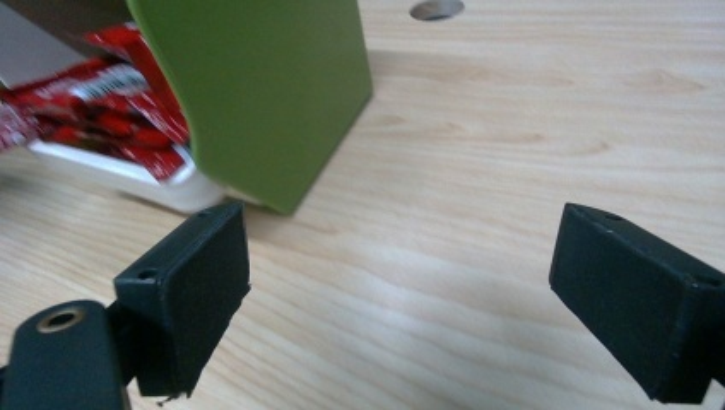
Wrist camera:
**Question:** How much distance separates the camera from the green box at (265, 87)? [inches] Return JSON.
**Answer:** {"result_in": 6.5}

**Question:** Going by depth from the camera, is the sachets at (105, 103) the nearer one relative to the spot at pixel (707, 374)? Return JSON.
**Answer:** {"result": false}

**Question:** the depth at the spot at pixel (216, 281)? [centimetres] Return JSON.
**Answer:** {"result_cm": 7.6}

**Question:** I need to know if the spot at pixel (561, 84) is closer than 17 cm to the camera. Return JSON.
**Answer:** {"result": false}

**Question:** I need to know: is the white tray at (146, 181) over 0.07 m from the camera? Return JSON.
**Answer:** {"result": true}

